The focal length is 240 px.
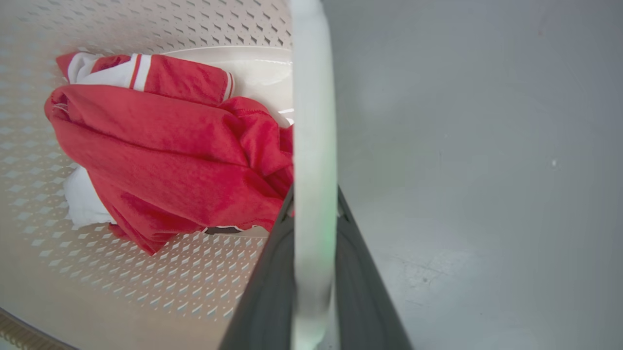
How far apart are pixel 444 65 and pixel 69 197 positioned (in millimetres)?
388

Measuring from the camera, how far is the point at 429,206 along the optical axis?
24.8 cm

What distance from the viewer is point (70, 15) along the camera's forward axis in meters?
0.187

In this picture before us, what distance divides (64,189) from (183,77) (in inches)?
6.79

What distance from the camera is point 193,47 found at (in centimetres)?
23.8

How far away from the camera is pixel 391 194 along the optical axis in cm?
25.5

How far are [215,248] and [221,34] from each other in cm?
20.7

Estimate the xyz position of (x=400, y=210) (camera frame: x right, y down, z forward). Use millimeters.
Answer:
(97, 40, 255)

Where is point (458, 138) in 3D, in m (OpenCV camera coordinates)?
(0.145, -0.034, 0.231)

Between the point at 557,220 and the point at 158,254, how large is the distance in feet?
1.307

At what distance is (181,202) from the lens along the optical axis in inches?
7.92

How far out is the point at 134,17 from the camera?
7.74 inches

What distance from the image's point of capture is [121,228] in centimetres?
22.4

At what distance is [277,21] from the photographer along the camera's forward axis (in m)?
0.190

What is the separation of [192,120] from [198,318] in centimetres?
16.2

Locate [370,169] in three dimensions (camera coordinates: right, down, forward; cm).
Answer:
(6.5, -0.3, 25.6)

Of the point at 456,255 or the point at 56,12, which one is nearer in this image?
the point at 56,12

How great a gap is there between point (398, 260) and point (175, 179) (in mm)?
238

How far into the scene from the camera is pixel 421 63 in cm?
22.8
